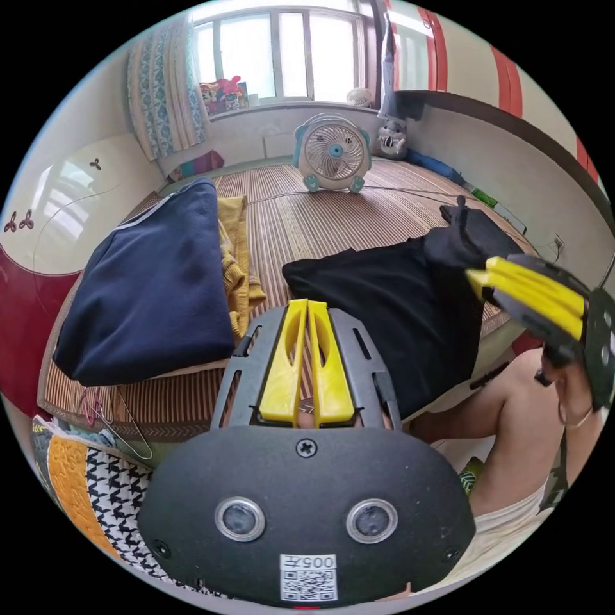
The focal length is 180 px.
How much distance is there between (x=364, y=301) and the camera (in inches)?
14.46

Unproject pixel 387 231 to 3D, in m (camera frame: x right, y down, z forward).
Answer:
(0.253, -0.267, 0.530)

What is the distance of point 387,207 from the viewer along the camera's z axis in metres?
0.633

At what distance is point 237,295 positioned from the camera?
250mm

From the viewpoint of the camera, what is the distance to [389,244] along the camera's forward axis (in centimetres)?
49.3

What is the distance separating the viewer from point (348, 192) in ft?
2.344

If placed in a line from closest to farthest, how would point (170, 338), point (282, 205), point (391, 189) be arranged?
point (170, 338) < point (282, 205) < point (391, 189)

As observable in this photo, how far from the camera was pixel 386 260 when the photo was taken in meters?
0.430

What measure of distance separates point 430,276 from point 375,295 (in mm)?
175

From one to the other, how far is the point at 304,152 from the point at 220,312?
30.29 inches

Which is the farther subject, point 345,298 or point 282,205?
point 282,205

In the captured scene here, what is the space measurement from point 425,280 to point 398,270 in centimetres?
7.8

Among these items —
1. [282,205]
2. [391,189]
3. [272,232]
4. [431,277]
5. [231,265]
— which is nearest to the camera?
[231,265]

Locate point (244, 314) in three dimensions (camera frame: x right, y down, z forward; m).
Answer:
(-0.092, 0.002, 0.243)

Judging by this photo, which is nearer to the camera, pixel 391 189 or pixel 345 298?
pixel 345 298

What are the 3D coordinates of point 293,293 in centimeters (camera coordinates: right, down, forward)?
(-3.6, -4.0, 37.5)

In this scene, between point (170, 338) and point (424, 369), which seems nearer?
point (170, 338)

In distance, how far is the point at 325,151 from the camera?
22.47 inches

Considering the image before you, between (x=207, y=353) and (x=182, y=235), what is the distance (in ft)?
0.639

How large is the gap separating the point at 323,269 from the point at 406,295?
20.1 centimetres

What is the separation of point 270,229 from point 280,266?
0.189 metres

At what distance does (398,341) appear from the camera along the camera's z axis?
32.6 centimetres

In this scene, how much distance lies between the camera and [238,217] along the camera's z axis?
1.025 feet
